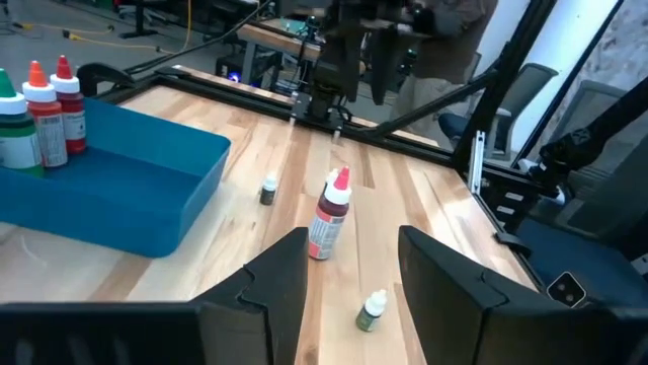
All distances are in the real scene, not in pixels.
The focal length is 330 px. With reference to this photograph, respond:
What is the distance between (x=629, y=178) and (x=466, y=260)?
1.78 metres

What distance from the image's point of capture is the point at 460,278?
0.225 ft

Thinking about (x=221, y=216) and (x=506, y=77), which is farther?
(x=506, y=77)

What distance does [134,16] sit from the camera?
4.73 metres

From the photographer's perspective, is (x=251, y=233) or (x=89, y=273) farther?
(x=251, y=233)

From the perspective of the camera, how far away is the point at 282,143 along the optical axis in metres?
0.67

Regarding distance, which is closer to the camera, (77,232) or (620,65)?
(77,232)

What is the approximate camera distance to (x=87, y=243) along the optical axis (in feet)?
1.07

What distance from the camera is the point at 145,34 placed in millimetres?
4393

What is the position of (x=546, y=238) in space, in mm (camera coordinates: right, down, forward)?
(916, 218, 1352)

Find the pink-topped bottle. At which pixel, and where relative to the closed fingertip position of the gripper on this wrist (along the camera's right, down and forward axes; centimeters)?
[329,214], offset (-0.6, 1.2, 25.8)

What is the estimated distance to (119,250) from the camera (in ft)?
1.09

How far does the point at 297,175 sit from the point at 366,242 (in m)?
0.18

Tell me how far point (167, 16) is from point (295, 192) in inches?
207.75

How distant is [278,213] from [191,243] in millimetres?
131

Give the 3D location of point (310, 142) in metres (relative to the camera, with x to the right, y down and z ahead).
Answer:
(-0.034, -0.095, 0.715)

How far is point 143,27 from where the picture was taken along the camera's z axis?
448.6 cm

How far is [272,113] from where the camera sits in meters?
0.78
